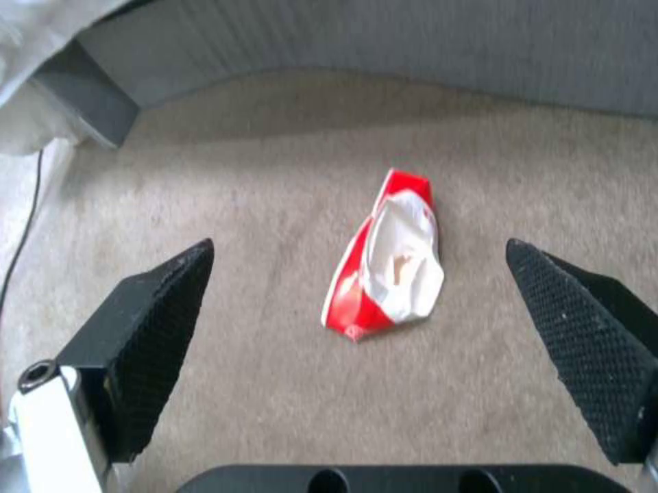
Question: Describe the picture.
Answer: A crumpled red-and-white wrapper or carton lies on beige carpet between two black gripper fingers, with a grey piece of furniture behind it.

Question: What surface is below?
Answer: beige carpet

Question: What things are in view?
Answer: crumpled red-and-white item, gripper fingers, grey furniture, dark cord, pale material

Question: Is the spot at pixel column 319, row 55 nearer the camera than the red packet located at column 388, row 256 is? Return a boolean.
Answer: false

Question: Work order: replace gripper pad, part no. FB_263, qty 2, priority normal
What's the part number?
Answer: FB_263

